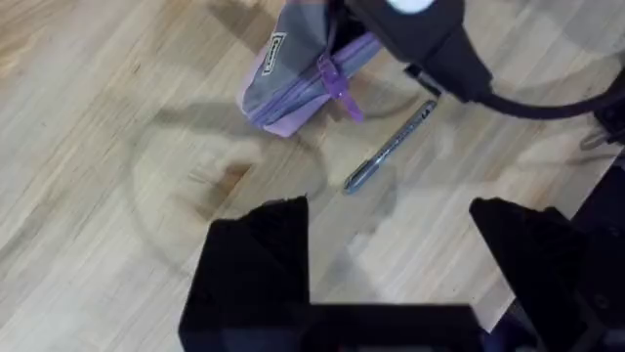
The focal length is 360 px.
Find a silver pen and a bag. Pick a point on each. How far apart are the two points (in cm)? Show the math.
Silver pen: at (392, 147), depth ≈ 39.6 cm
Bag: at (292, 72), depth ≈ 29.4 cm
Gap across the image ≈ 11.8 cm
Depth gap = 39.6 - 29.4 = 10.2 cm
Distance = √(gap across the image² + depth gap²) = √(11.8² + 10.2²) = 15.6 cm
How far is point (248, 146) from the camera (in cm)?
37.5
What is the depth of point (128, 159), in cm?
35.6
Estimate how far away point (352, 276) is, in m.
0.41
